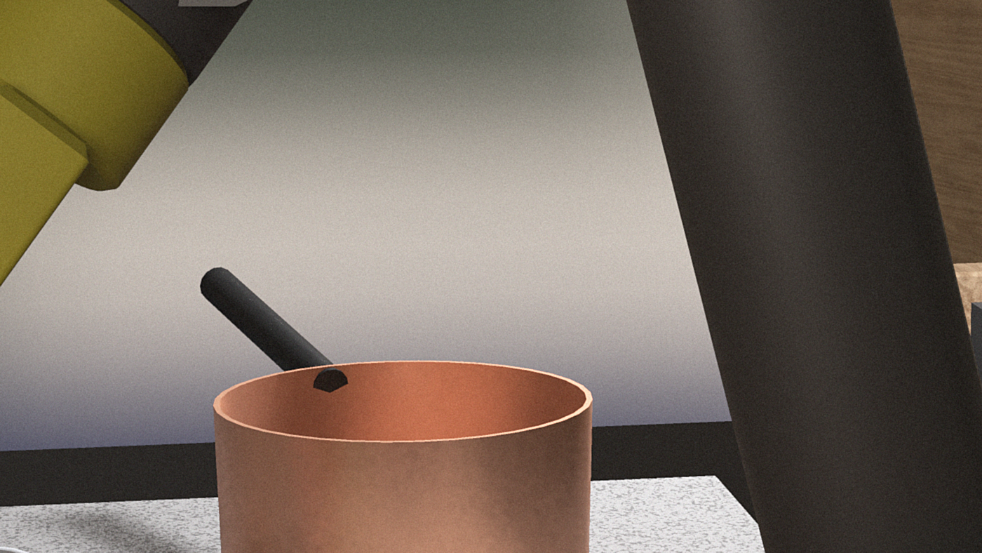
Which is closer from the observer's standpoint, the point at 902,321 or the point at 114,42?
the point at 902,321

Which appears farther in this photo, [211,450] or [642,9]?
[211,450]

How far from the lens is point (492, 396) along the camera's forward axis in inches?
67.01

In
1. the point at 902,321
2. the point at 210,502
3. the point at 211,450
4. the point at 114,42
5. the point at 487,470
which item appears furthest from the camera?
the point at 211,450

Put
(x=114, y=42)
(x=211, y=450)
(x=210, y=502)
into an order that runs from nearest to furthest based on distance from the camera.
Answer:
(x=114, y=42) → (x=210, y=502) → (x=211, y=450)

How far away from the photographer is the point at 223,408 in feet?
5.340

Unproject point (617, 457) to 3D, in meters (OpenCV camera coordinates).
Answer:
(0.235, 0.336, 5.686)

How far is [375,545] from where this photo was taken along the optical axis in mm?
1530

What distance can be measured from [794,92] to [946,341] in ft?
0.283

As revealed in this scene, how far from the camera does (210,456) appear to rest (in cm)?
572.6

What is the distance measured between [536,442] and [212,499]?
0.385 m

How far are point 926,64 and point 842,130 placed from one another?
197.22 inches

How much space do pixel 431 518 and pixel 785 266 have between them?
2.268ft

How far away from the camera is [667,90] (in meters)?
0.865

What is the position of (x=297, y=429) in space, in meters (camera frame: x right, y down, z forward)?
(-0.107, 0.085, 1.695)

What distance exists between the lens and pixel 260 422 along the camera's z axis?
167.4 centimetres

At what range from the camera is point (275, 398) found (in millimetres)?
1682

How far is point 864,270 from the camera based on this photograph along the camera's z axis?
85.5cm

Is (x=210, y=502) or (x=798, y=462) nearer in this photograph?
(x=798, y=462)

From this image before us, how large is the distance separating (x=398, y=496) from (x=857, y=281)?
0.693 m

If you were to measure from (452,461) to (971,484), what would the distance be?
670mm

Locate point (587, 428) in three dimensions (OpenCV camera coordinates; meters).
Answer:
(0.050, 0.079, 1.594)

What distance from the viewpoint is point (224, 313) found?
71.32 inches
